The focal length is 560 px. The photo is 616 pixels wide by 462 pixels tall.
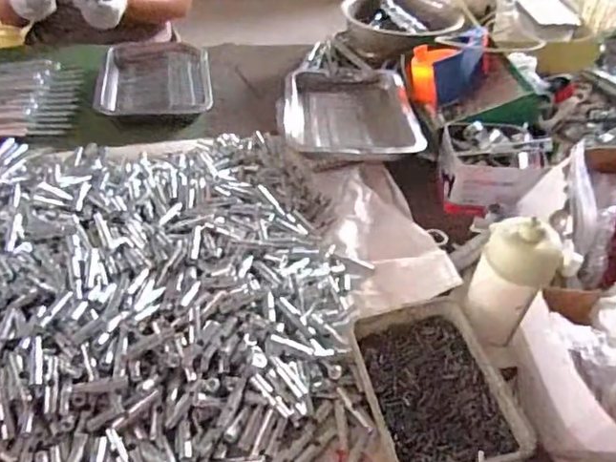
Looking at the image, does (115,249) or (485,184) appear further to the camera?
(485,184)

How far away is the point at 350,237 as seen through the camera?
728 mm

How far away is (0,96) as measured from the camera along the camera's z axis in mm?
895

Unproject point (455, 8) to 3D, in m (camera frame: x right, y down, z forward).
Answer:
(0.273, -0.415, 1.067)

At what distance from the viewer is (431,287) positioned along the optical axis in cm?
63.2

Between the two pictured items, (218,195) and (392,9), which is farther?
(392,9)

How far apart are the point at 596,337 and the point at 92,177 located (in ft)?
1.975

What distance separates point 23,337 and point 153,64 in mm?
638

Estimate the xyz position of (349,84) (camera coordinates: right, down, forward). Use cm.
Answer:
(6.7, -24.0, 92.6)

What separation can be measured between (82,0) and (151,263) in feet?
2.411

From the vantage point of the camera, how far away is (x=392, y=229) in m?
0.725

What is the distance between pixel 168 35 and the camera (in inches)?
54.97

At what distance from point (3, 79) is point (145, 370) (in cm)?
65.1

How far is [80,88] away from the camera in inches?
38.09

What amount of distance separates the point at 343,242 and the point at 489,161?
0.243 m

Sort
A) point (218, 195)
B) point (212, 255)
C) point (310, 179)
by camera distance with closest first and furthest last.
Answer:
point (212, 255)
point (218, 195)
point (310, 179)

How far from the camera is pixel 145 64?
102.0 cm

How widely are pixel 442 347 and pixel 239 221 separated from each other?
0.884 feet

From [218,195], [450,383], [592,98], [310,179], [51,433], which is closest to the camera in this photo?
[51,433]

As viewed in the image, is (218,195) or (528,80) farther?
(528,80)

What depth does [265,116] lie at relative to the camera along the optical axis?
95.1cm

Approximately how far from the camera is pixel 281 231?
26.97 inches

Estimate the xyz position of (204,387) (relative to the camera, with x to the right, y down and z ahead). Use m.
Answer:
(-0.095, 0.144, 0.512)
